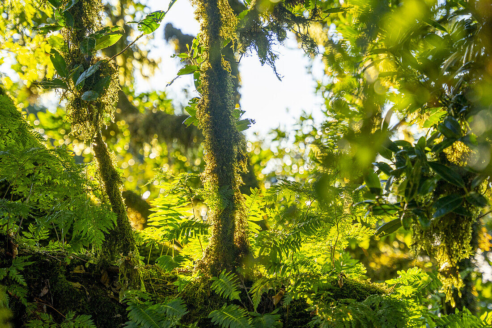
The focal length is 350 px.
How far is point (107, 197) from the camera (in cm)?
205.0
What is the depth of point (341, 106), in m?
0.855
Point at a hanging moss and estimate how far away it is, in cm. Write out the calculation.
Location: (451, 226)
Opposite edges: (446, 300), (458, 142)
Apparent size = sqrt((458 - 446)**2 + (300 - 142)**2) = 158 px
Actual size ~ 72.9 cm
Depth = focal length * actual size / apparent size = 350 * 72.9 / 158 = 161.5 cm
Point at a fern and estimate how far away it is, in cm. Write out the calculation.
Location: (65, 323)
Opposite edges: (26, 323), (92, 321)
Apparent size = sqrt((92 - 26)**2 + (323 - 321)**2) = 66 px
Actual size ~ 30.5 cm
Depth = focal length * actual size / apparent size = 350 * 30.5 / 66 = 161.7 cm
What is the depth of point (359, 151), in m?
0.848
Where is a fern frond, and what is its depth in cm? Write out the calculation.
Location: (231, 317)
Opposite edges: (208, 314), (250, 320)
Apparent size = sqrt((250 - 208)**2 + (320 - 314)**2) = 42 px
Actual size ~ 18.8 cm
Depth = focal length * actual size / apparent size = 350 * 18.8 / 42 = 156.7 cm
